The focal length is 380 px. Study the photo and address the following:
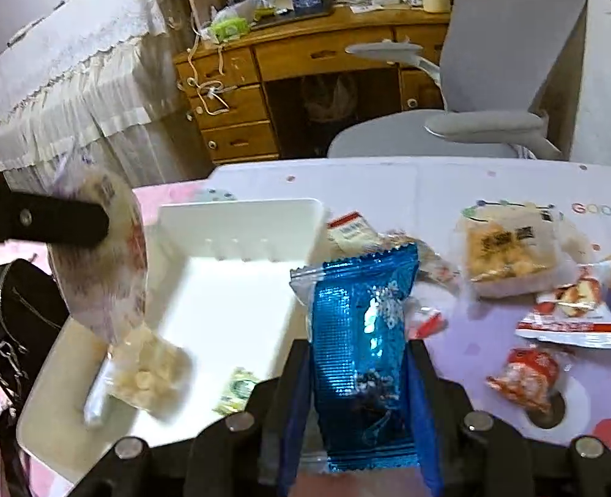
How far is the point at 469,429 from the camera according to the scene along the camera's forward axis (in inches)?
2.76

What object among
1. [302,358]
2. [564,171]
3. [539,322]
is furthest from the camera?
[564,171]

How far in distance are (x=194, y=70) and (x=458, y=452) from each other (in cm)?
148.9

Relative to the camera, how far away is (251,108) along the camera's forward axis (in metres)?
1.367

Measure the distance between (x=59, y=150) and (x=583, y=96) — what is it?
2.080 metres

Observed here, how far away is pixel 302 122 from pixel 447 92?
83.7 cm

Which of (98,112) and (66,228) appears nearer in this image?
(66,228)

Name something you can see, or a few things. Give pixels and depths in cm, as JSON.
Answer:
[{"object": "blue foil snack packet", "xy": [362, 340], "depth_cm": 11.3}, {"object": "red-and-white packet", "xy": [570, 315], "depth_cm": 24.7}, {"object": "small red packet", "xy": [528, 376], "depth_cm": 24.1}, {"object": "cracker pack", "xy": [509, 248], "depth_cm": 30.6}]

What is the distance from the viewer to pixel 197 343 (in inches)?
15.12

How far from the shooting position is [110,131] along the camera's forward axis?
4.749ft

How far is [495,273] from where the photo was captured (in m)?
0.304

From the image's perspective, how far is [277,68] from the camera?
4.052 feet

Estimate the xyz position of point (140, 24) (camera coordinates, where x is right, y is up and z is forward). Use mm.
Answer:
(-696, 888, 1215)

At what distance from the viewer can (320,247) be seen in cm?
33.8

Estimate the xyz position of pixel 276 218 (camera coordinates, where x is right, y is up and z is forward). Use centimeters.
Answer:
(-3.0, 3.2, 39.3)

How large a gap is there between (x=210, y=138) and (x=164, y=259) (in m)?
1.159

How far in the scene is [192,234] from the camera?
45.0 centimetres

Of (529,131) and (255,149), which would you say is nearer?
(529,131)
